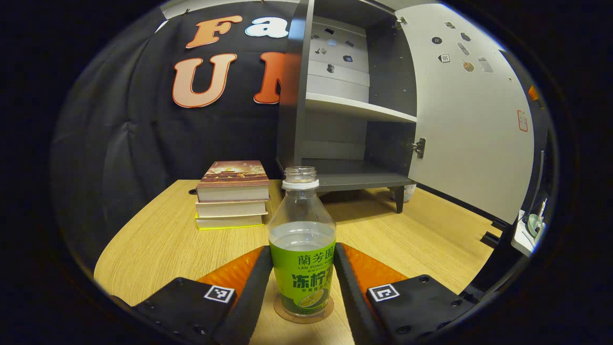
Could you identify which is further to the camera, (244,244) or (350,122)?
(350,122)

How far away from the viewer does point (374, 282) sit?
77 mm

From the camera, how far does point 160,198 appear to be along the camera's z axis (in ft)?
1.39

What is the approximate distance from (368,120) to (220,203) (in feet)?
1.97

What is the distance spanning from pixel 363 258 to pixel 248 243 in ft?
0.93

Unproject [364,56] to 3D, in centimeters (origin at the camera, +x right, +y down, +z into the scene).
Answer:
(26.5, -59.2, 55.8)

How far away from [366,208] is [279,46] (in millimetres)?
891

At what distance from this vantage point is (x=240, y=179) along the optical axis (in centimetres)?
37.8

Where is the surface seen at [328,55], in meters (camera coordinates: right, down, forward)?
(0.093, -0.538, 0.526)

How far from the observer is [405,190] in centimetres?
52.1

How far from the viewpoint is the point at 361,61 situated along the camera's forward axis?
56.1 centimetres

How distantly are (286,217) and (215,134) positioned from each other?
0.70 metres

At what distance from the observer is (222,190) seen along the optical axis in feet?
1.09

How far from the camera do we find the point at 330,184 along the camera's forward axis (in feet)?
1.16

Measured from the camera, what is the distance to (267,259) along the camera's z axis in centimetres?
12.0

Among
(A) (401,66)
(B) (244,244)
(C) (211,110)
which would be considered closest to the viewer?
(B) (244,244)

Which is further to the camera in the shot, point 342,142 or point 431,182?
point 342,142

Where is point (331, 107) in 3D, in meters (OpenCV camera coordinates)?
(0.061, -0.179, 0.379)

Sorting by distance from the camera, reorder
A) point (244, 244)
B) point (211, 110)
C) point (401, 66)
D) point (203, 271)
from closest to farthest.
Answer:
point (203, 271), point (244, 244), point (401, 66), point (211, 110)

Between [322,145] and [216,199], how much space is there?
1.354ft

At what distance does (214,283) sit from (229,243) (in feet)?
0.91

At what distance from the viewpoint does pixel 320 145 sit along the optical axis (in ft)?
1.97

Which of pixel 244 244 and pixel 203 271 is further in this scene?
pixel 244 244
